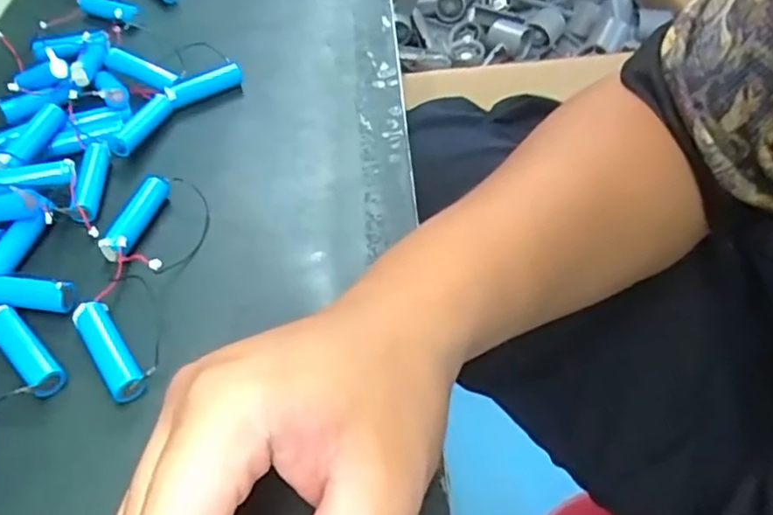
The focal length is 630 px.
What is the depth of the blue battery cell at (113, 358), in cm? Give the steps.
Edge pixels: (83, 302), (136, 399)
Real size ≈ 4.8 cm
Apparent size = √((136 - 83)² + (399 - 302)²) = 111 px
Distance from the camera = focal length · real size / apparent size = 630 · 4.8 / 111 = 27.2 cm
